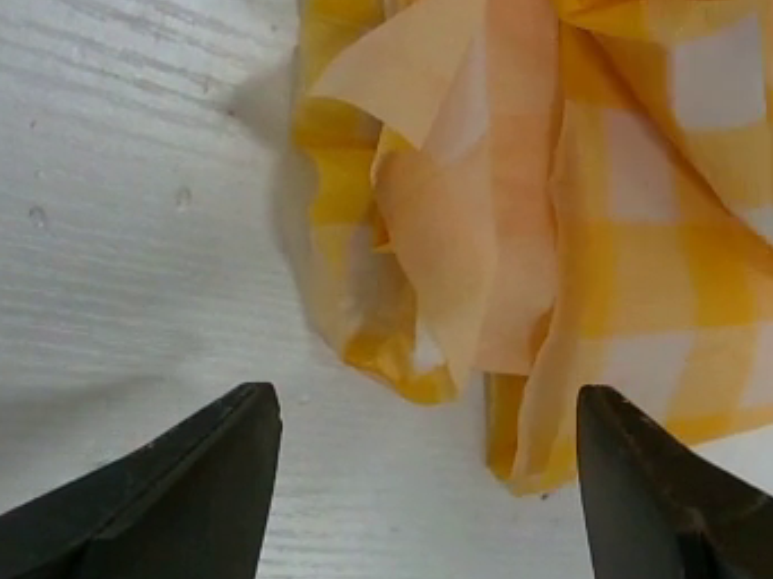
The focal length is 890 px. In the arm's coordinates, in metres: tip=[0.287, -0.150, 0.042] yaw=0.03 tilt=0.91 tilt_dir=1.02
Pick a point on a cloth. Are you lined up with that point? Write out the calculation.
Cloth: pixel (661, 75)
Spot straight below the gripper: (349, 362)
Offset right in the picture ≈ 0.055 m
Offset up in the picture ≈ 0.056 m
Picture right, in the arm's axes = (cos(yaw), sin(yaw)) = (cos(0.03), sin(0.03)) = (1.000, 0.030)
Picture up, in the arm's axes = (-sin(yaw), cos(yaw)) = (-0.030, 1.000)
Move = offset right × picture right + offset up × picture up = 0.055 × (1.000, 0.030) + 0.056 × (-0.030, 1.000) = (0.053, 0.058) m
Target = tip + move = (0.287, -0.150) + (0.053, 0.058) = (0.340, -0.092) m
Distance to move = √(0.053² + 0.058²) = 0.079 m
Lined up (within 0.02 m)? 0.079 ≥ 0.02, so no
